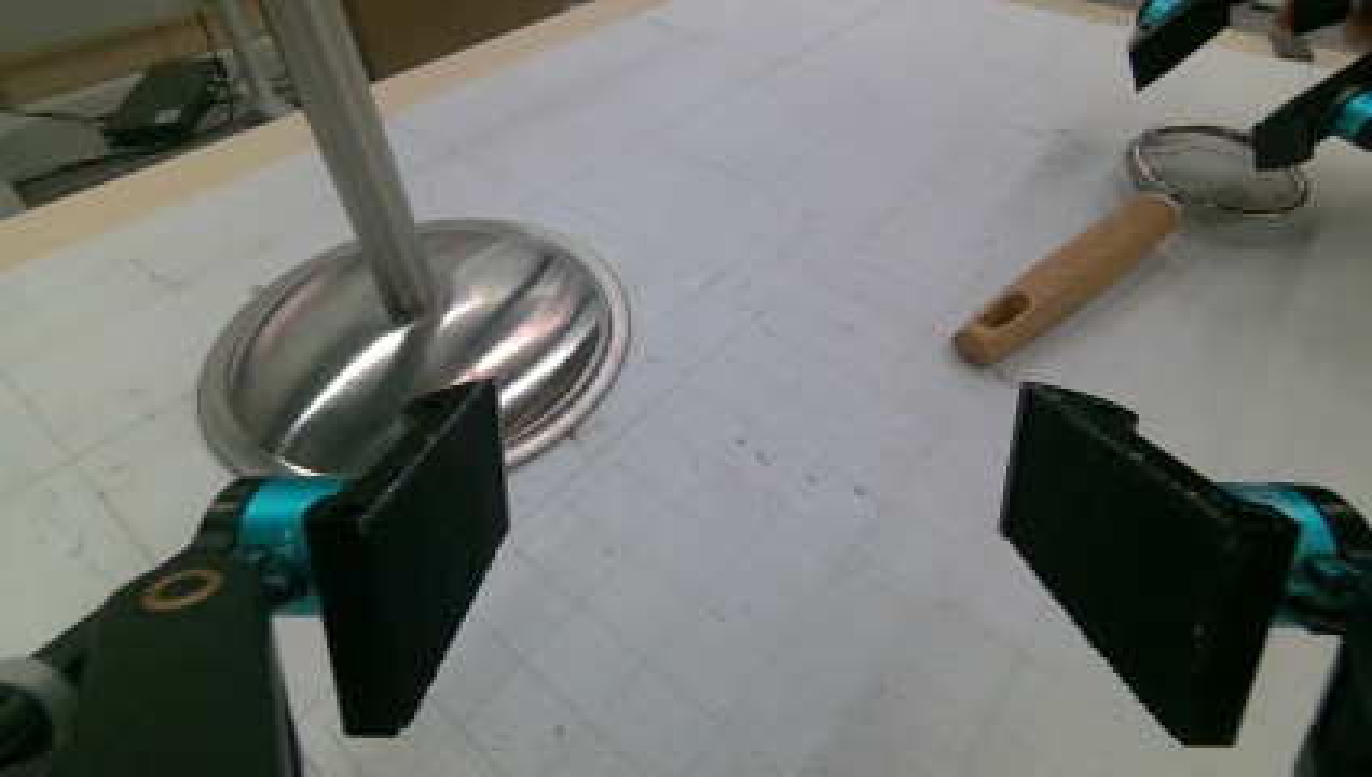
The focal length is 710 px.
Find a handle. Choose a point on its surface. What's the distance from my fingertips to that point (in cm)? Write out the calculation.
Where the fingertips would meet: pixel (746, 435), depth ≈ 11.4 cm
Handle: pixel (1069, 280), depth ≈ 25.2 cm
Forward = object depth − fingertip depth = 25.2 − 11.4 = 13.8 cm
Right of the fingertips ≈ 12.9 cm
Down from the fingertips ≈ -4.7 cm
Distance = √(forward² + right² + down²) = √(13.8² + 12.9² + (-4.7)²) = 19.5 cm
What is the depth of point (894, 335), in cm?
25.7
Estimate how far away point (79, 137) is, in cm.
178.5
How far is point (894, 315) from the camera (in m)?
0.265
